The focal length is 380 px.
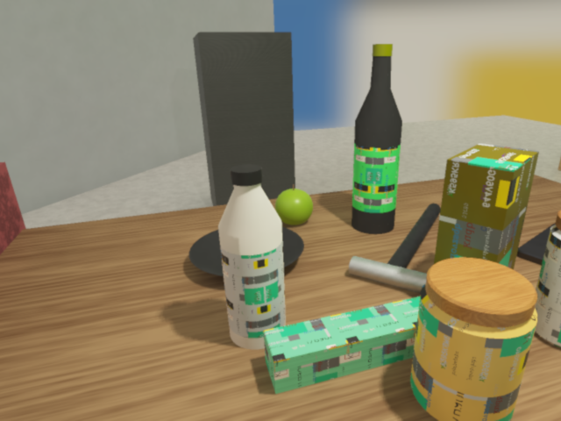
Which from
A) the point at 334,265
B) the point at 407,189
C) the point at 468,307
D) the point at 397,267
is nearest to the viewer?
the point at 468,307

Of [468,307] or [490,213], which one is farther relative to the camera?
[490,213]

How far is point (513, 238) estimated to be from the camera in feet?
1.371

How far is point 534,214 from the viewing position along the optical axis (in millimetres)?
703

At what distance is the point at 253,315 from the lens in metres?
0.393

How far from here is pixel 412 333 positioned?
37.2 cm

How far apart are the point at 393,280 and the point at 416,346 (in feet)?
0.567

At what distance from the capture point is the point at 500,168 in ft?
1.171

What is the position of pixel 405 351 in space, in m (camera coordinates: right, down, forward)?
(0.125, 0.141, 0.378)

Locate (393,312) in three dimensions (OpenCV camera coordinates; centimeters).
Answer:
(11.7, 10.6, 39.2)

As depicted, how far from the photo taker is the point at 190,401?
0.353m

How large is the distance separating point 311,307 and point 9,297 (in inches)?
15.66

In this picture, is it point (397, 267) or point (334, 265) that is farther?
point (334, 265)

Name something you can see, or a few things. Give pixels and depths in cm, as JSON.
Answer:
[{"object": "hammer", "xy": [400, 259], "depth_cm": 52.2}, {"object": "box", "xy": [340, 344], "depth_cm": 35.3}]

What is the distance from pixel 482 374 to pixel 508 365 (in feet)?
0.065

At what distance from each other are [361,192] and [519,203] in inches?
10.57

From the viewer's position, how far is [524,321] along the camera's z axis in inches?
10.52

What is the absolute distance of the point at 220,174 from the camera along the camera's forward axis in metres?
2.118
